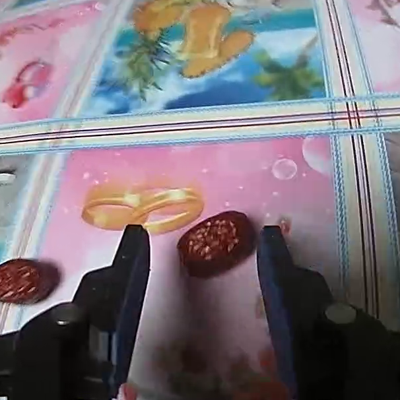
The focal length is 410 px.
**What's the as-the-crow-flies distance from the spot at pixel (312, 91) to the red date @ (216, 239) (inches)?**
3.3

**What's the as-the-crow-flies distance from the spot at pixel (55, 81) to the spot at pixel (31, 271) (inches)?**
5.1

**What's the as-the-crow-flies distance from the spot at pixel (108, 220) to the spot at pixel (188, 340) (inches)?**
2.5

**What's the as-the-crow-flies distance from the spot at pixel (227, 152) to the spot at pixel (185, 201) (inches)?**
1.1

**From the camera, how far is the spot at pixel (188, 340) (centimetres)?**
13.5

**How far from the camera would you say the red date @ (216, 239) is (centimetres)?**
14.4

